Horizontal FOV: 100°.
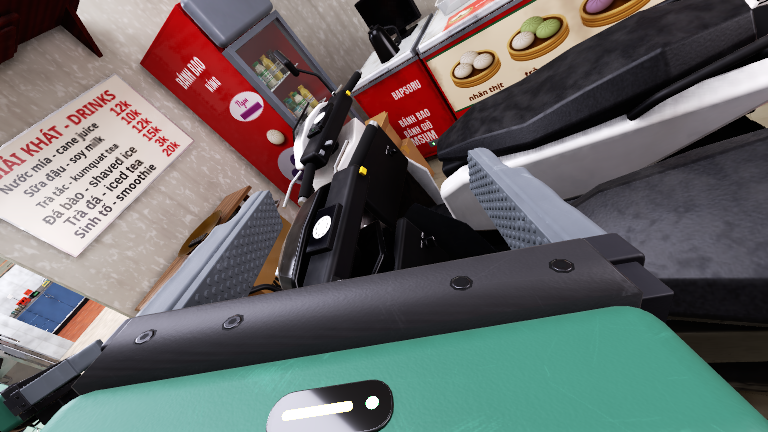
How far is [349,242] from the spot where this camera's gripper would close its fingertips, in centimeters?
51.4

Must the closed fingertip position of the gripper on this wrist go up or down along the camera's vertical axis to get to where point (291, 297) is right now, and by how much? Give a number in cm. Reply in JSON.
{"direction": "down", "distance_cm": 3.4}

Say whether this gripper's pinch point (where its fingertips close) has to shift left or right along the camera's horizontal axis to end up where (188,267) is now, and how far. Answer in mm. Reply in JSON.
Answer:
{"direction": "left", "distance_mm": 65}

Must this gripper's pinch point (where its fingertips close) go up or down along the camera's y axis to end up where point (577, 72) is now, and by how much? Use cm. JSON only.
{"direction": "up", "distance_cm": 34.8}

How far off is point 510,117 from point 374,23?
173.3 centimetres

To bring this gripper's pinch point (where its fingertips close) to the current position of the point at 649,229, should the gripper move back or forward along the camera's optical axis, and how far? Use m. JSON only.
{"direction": "forward", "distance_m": 0.342}

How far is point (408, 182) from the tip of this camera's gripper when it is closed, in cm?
129.0

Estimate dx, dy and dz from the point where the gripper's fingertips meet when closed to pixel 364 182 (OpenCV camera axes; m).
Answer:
(-0.039, -0.065, 0.596)

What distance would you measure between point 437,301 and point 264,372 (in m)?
0.03

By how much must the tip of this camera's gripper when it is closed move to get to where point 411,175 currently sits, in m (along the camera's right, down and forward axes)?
(0.134, -0.172, 1.315)

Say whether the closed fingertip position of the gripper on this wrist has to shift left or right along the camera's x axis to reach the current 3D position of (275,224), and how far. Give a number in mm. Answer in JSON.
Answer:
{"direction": "left", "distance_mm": 53}

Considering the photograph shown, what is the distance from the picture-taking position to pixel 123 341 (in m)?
0.07

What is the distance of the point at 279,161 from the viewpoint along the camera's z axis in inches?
88.70

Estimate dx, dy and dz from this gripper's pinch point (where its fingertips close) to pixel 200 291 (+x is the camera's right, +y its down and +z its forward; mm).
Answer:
(-54, 40, -76)

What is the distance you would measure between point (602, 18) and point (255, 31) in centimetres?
176.5

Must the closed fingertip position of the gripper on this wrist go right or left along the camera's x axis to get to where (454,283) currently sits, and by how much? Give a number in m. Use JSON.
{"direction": "right", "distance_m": 0.022}

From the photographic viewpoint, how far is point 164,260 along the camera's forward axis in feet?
6.19

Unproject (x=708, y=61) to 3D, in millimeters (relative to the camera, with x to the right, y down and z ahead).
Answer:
(680, -324, 683)

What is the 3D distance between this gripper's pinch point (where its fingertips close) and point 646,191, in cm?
59.5

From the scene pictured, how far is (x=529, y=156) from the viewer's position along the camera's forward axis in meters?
0.90
